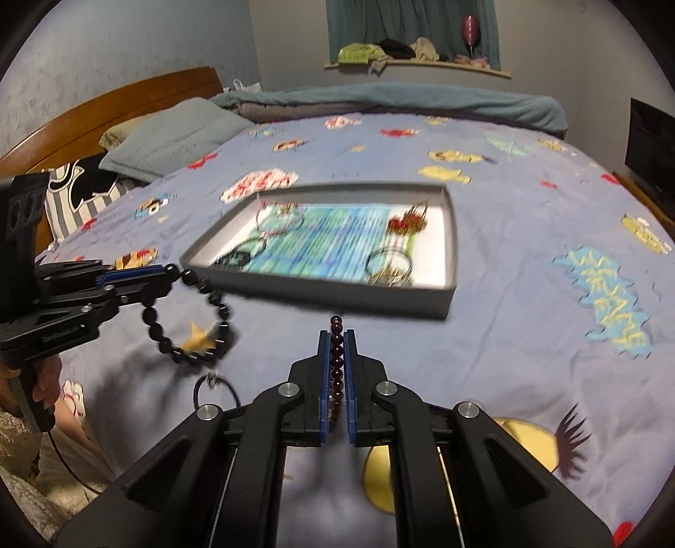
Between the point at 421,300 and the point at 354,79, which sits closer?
the point at 421,300

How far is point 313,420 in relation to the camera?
0.069 m

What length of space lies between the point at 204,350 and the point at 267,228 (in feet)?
0.664

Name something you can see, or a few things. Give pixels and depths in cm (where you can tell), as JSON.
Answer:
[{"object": "small dark-red bead bracelet", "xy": [337, 358]}, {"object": "tray", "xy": [320, 291], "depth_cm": 21.3}, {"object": "blue bedspread", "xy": [527, 295], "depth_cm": 19.1}, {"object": "black ring", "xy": [215, 390]}]

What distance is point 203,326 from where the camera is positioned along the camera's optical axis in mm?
232

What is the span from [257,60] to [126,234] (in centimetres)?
237.1

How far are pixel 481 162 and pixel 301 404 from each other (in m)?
0.577

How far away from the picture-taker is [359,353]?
0.182 m

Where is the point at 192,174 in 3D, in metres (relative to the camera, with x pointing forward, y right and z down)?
(0.644, -0.417, -0.302)

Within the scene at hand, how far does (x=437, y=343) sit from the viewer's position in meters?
0.174

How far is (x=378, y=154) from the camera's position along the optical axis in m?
0.539

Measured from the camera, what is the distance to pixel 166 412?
0.566 ft

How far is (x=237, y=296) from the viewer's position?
0.252 m

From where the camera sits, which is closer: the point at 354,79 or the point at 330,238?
the point at 330,238

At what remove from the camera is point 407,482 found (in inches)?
1.72

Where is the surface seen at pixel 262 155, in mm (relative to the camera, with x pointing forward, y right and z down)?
(684, -209, -354)

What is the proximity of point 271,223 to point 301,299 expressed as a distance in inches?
7.03

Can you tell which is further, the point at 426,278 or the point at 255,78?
the point at 255,78
